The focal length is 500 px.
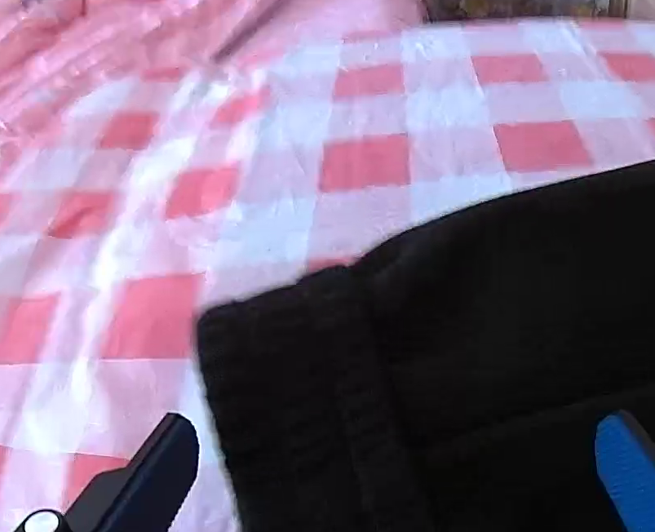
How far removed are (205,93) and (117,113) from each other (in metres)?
0.093

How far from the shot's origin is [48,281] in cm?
31.8

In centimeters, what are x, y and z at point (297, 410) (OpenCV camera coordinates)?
(-0.8, 3.8, 12.7)

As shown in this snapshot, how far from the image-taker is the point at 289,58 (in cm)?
45.5

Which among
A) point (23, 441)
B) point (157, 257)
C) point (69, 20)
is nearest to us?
point (23, 441)

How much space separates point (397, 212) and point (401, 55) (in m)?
0.209

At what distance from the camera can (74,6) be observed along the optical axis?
1114 mm

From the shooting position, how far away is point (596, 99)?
1.041 feet

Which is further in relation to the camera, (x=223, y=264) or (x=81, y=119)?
(x=81, y=119)

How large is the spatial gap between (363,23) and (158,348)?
72.7cm

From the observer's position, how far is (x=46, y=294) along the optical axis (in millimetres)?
308

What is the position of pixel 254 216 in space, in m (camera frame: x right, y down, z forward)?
(-0.045, -0.030, 0.305)

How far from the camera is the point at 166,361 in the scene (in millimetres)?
245

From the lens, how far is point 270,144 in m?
0.356

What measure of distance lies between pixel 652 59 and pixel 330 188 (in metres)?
0.316

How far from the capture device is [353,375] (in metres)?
0.130

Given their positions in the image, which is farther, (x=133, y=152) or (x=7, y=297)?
(x=133, y=152)

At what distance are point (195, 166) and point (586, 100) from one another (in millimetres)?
296

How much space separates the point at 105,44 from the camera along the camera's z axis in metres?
0.809

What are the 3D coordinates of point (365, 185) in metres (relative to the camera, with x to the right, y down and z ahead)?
(0.023, -0.049, 0.301)

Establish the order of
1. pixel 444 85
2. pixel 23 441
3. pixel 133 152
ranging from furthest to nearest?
1. pixel 133 152
2. pixel 444 85
3. pixel 23 441

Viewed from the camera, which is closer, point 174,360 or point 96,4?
point 174,360

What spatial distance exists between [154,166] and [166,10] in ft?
2.374
